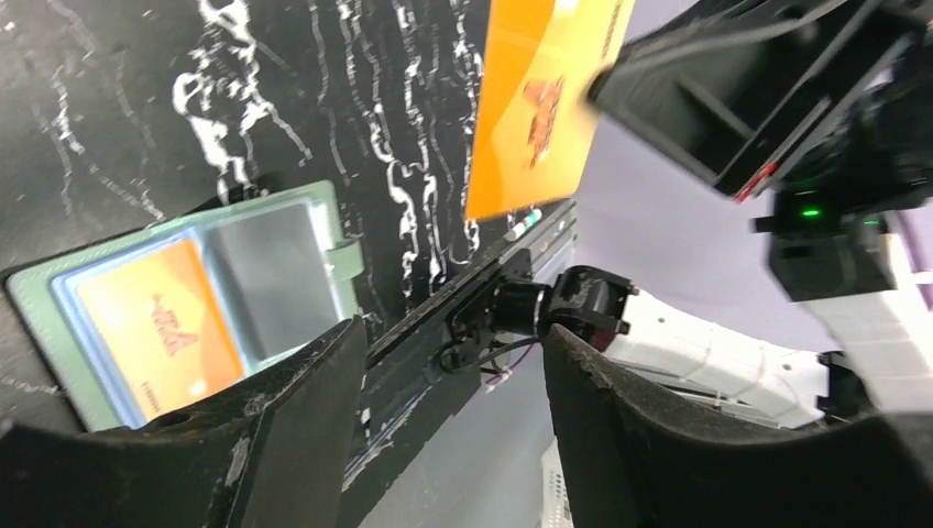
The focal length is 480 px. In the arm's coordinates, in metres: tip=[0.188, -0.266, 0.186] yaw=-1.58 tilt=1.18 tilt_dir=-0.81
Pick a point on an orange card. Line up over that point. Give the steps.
Orange card: at (150, 303)
Going straight down, the gripper lands at: (163, 274)
Gap right in the picture ~ -0.007 m
Gap up in the picture ~ -0.012 m
Picture right, in the arm's axes = (cos(yaw), sin(yaw)) = (cos(-1.58), sin(-1.58)) = (-0.009, -1.000)
Picture up, in the arm's axes = (-sin(yaw), cos(yaw)) = (1.000, -0.009)
Move = gap right * picture right + gap up * picture up = -0.007 * (-0.009, -1.000) + (-0.012) * (1.000, -0.009) = (-0.012, 0.007) m
Target = tip + move = (0.188, -0.266) + (-0.012, 0.007) = (0.176, -0.259) m
Length of the move = sqrt((-0.012)**2 + 0.007**2) = 0.014 m
Already lined up (within 0.02 m)? 0.014 < 0.02, so yes
